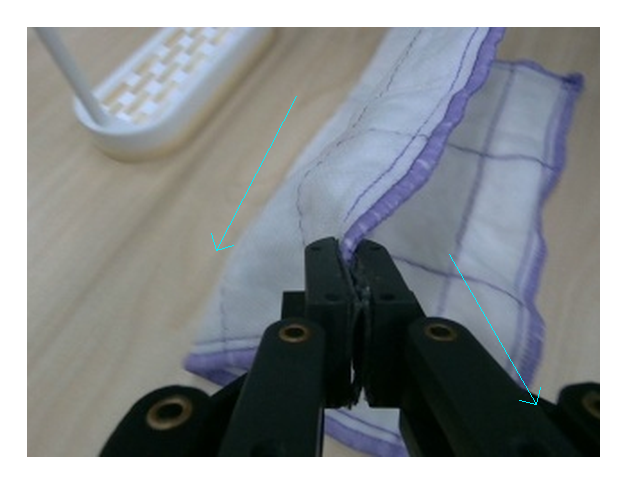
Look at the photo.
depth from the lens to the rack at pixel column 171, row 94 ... 0.24 metres
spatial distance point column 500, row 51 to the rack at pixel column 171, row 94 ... 0.24 metres
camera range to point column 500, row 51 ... 0.28 metres
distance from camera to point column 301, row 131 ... 0.24 metres
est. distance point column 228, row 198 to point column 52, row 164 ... 0.11 metres
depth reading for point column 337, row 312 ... 0.08 metres
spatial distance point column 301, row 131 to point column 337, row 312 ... 0.19 metres
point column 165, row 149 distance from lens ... 0.23 metres
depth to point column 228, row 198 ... 0.22 metres
